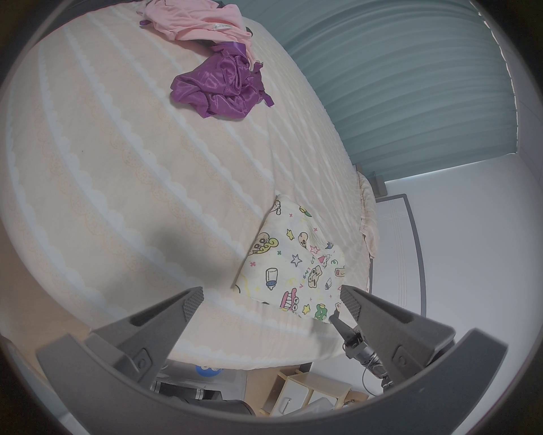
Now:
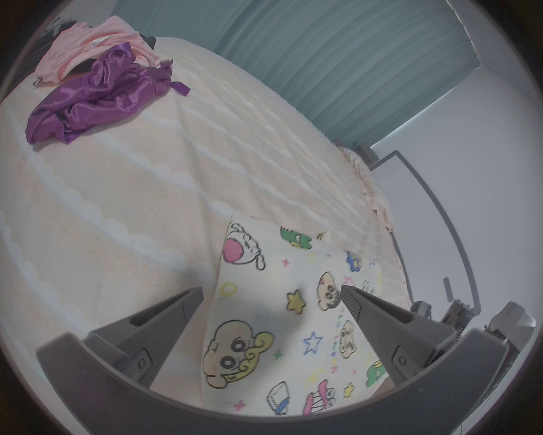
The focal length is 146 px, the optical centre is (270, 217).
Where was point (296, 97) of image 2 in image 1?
[339, 115]
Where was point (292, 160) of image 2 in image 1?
[318, 176]
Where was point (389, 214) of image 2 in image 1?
[375, 243]
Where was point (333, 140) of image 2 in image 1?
[355, 163]
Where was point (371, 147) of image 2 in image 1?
[385, 182]
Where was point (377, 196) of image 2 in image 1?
[371, 225]
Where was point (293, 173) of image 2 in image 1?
[315, 186]
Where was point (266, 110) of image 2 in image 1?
[312, 129]
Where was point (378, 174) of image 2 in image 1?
[380, 208]
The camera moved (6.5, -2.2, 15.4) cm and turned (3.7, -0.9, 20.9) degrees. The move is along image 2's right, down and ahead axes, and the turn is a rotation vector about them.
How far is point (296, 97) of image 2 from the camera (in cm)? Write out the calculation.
In image 1: (339, 115)
Lens distortion: too large to triangulate
Depth ≈ 106.7 cm
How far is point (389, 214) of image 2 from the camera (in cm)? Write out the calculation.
In image 1: (375, 243)
Lens distortion: too large to triangulate
Depth ≈ 86.3 cm
